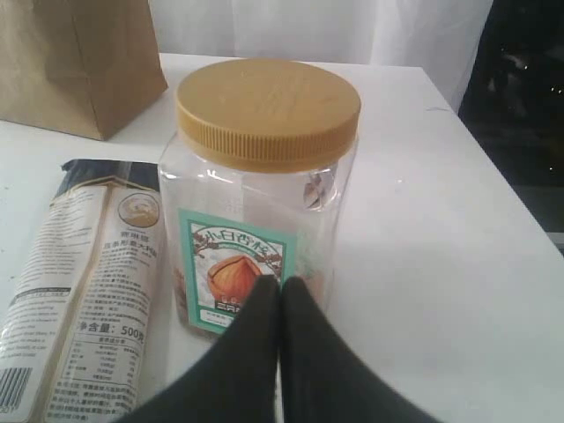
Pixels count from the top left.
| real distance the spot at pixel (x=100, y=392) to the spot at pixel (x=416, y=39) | 71 centimetres. |
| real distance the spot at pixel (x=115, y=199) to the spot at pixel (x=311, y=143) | 23 centimetres. |
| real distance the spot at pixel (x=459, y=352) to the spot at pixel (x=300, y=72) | 21 centimetres. |
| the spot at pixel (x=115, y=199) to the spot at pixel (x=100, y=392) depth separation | 12 centimetres. |
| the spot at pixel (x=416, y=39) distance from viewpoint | 75 centimetres. |
